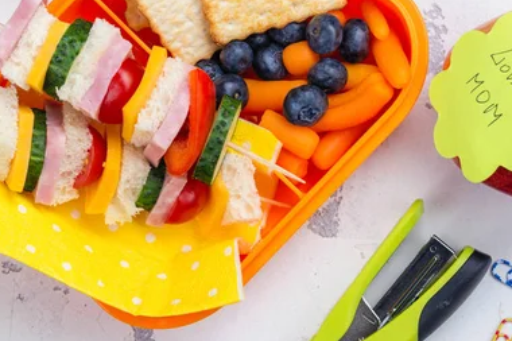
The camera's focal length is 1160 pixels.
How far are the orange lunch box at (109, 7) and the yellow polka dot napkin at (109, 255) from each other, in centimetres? 12.6 centimetres
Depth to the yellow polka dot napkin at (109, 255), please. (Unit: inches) 22.0 inches from the camera.
